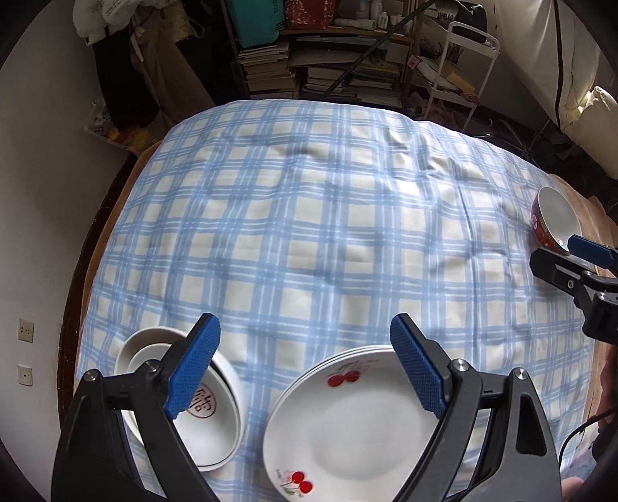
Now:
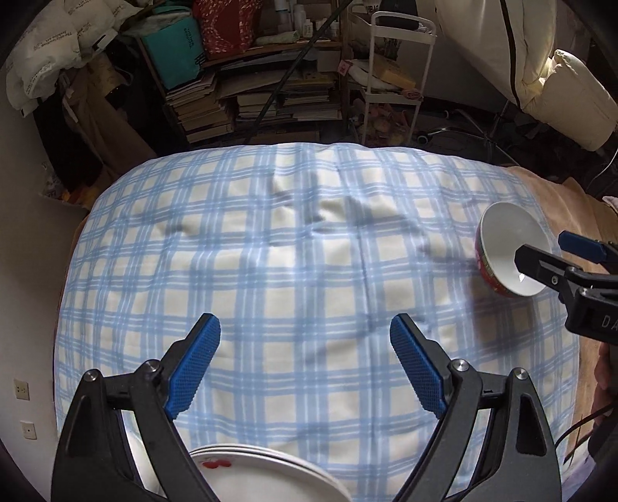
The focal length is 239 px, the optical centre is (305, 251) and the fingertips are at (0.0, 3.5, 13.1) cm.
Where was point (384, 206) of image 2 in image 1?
[474, 170]
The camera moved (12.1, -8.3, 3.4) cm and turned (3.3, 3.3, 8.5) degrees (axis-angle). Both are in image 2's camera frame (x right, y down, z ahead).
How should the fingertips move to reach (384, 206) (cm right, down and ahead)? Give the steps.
In image 1: (474, 170)
Lens distortion: too large to triangulate
Depth by eye ≈ 25.3 cm
Right of the camera ≈ 8.8 cm
Down from the camera ≈ -5.1 cm
Offset = (right, down, depth) - fingertips = (8.8, -5.1, 25.3) - (0.0, 3.5, 13.1) = (8.8, -8.6, 12.2) cm
Is that point where the fingertips would close? no
